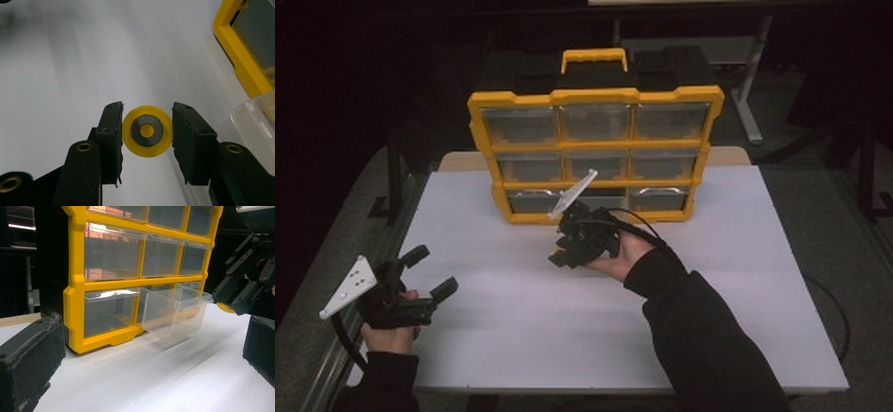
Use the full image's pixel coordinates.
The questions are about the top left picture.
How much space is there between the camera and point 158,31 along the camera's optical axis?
0.944 ft

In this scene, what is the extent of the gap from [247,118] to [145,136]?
0.285ft

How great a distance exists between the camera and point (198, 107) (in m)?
0.242

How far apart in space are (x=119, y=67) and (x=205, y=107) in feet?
0.414

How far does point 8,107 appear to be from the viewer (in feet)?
0.786

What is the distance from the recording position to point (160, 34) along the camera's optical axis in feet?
0.936

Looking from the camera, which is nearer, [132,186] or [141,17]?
[132,186]

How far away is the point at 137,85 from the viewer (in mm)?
253

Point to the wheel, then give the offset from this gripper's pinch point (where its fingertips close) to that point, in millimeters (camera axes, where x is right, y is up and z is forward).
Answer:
[146,130], offset (1, -6, -26)

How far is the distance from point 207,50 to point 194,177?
0.783ft

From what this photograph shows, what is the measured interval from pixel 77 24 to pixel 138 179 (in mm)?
247

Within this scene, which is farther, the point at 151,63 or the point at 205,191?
the point at 151,63

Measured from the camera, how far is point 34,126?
231 millimetres

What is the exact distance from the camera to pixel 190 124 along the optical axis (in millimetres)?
76

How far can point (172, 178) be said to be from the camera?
0.211 m

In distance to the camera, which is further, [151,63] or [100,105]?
[151,63]

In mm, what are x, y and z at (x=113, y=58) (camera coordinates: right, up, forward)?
(-36, 64, 269)

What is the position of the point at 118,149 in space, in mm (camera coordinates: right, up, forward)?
(-8, -19, 77)
